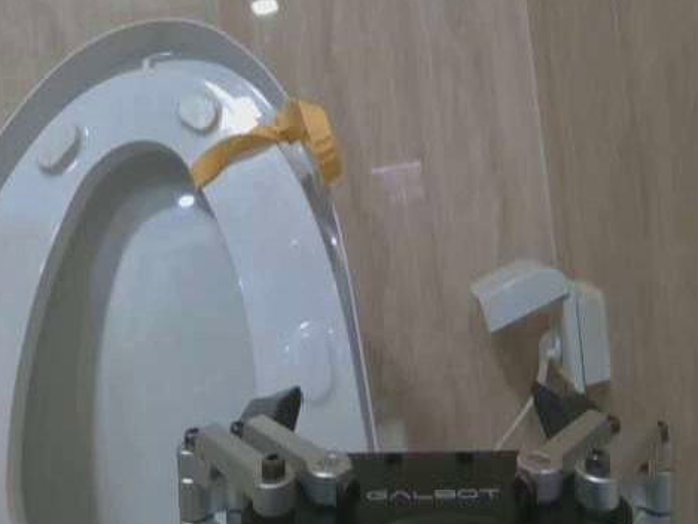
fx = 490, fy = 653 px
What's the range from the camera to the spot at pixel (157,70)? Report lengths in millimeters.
478
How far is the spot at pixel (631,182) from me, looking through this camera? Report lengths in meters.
0.527
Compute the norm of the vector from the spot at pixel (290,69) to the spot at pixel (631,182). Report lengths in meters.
0.486
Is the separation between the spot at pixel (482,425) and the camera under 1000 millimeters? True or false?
true
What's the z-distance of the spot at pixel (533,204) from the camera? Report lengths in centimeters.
69.4
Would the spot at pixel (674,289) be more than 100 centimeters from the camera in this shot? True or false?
false
